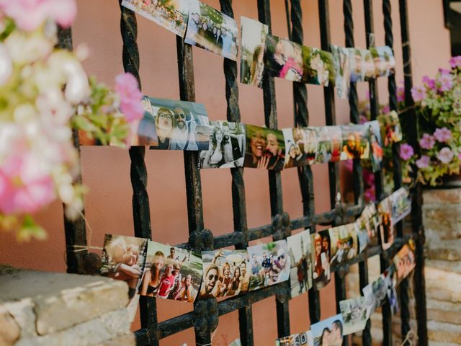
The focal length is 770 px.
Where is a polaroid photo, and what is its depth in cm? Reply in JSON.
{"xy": [252, 51], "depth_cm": 169.3}
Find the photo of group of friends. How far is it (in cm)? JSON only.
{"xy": [225, 273], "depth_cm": 159.7}
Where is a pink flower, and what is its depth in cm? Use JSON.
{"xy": [129, 96], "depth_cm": 110.6}
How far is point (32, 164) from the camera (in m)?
0.935
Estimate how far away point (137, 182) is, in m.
1.455
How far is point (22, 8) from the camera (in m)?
0.947
